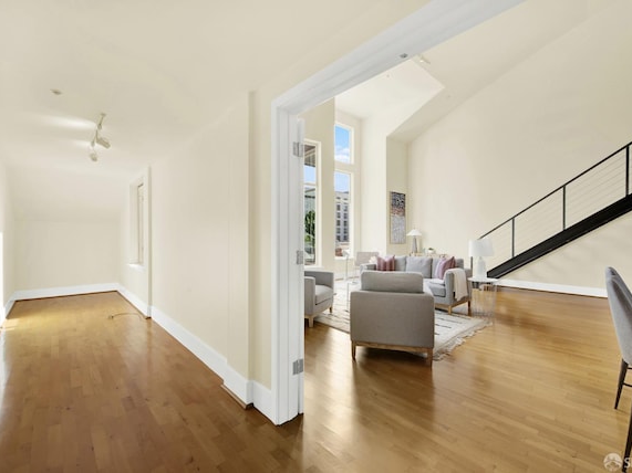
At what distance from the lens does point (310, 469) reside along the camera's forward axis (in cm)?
150

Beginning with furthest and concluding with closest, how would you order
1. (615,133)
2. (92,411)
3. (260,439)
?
(615,133) > (92,411) > (260,439)

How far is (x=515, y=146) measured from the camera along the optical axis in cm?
639

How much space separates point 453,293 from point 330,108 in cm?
498

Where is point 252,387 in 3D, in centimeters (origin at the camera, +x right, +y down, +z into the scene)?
(-45, 110, 213)

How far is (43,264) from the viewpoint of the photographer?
5.78 m

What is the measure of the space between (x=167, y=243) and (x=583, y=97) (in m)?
7.81

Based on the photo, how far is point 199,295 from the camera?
3.03m

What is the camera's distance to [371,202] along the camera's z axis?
8.68 metres

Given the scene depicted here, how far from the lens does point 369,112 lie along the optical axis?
8.50 metres

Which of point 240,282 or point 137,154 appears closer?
point 240,282

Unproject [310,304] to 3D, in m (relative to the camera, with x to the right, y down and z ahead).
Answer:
(-0.06, 0.90, 3.85)

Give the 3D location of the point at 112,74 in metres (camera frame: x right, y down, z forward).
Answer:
(-1.36, -1.09, 2.00)

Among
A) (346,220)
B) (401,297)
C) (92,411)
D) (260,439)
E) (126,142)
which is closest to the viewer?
(260,439)

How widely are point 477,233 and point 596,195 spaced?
2250 mm

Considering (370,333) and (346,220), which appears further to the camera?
(346,220)

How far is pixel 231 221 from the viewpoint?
7.89 feet

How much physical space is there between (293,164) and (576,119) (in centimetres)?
665

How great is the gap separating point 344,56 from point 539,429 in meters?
2.44

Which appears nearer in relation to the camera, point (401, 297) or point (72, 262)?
point (401, 297)

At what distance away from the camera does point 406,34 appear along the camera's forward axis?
1193 mm

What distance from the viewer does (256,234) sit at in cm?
217

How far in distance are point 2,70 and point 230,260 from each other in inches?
74.7
